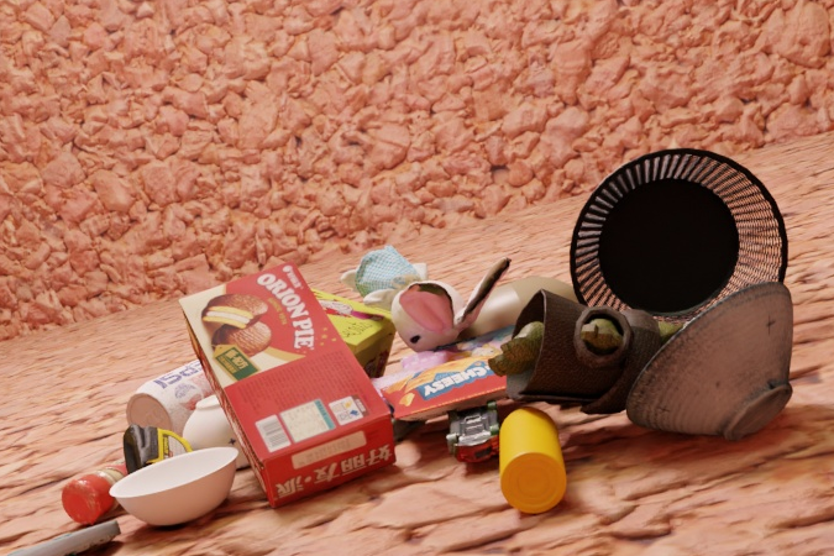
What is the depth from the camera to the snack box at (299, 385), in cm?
97.7
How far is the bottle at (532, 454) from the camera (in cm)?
79.7
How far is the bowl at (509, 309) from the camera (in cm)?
120.7
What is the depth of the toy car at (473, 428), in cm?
88.9
